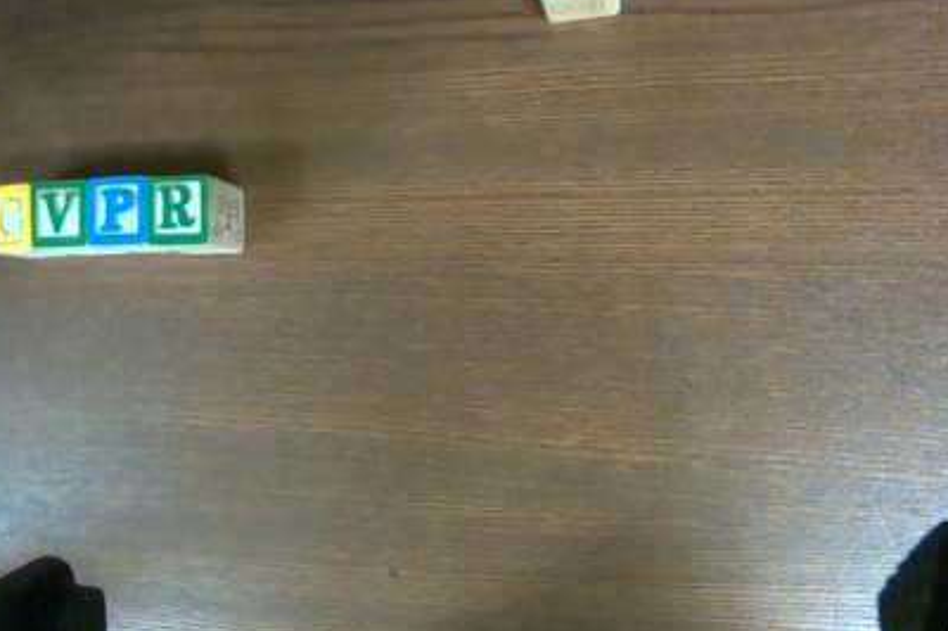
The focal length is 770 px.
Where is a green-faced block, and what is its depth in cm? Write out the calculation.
Position in the image: (183, 193)
Opposite edges: (180, 176), (180, 245)
Span in pixels = 245 - 176 = 69 px
Actual span ≈ 3.0 cm
Distance from the camera = focal length * actual span / span in pixels = 770 * 3.0 / 69 = 33.5 cm
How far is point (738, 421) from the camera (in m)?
0.31
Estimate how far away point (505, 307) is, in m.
0.33
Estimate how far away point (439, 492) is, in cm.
33.4
